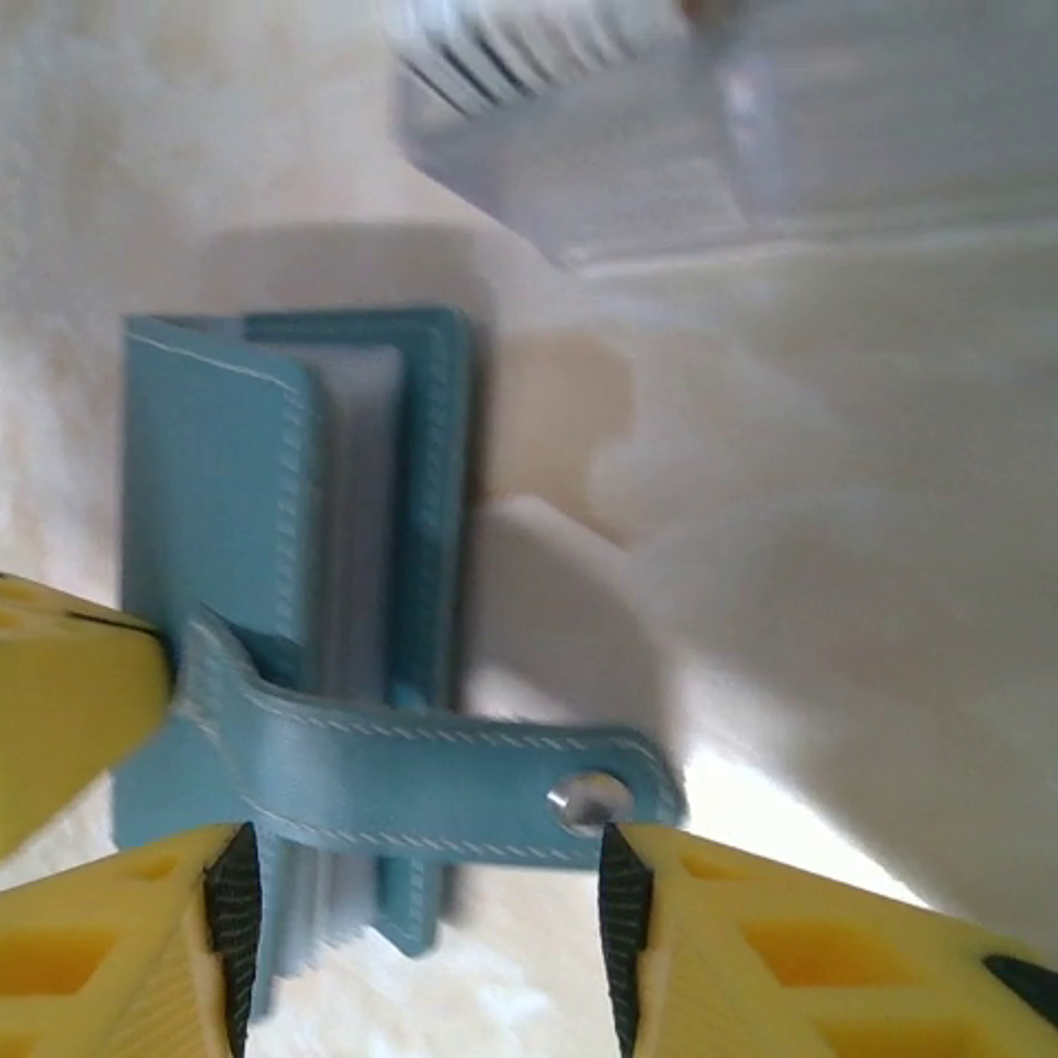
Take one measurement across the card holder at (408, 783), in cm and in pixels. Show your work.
Actual size ≈ 10.2 cm
Edges: (173, 318), (440, 908)
Size in pixels = sqrt((440 - 173)^2 + (908 - 318)^2) = 648 px
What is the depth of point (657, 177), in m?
0.106
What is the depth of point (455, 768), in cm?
10.7
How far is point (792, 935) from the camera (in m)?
0.070
